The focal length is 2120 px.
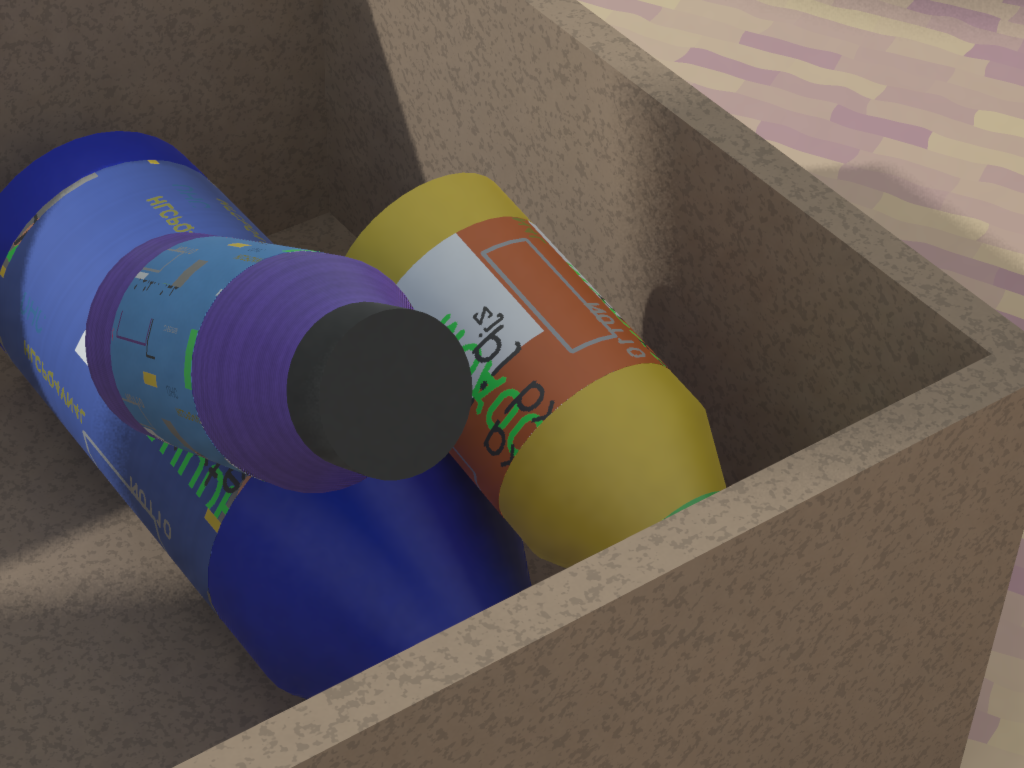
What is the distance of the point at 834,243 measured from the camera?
425 mm

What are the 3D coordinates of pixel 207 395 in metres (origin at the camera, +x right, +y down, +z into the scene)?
(-0.055, 0.002, 0.383)

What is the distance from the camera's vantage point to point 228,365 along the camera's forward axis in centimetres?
37.8

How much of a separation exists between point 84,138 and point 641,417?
0.609ft

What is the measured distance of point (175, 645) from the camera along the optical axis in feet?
1.614

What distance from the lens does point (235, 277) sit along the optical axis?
15.38 inches

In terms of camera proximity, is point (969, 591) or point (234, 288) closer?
point (234, 288)

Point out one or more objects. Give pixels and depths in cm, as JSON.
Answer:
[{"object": "bottle", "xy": [276, 362], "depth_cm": 37.3}]

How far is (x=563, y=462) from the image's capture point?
0.412 meters

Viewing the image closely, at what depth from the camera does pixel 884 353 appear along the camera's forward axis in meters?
0.425

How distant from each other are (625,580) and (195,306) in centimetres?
10.0

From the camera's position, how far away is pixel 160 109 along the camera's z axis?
560mm

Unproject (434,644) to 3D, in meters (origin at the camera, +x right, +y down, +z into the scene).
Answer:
(-0.012, 0.042, 0.339)

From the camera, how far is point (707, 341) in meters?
0.477

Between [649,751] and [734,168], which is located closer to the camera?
[649,751]

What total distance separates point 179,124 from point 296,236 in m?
0.057

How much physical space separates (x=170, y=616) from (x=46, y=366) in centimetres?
6.6

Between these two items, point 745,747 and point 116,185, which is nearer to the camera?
point 745,747
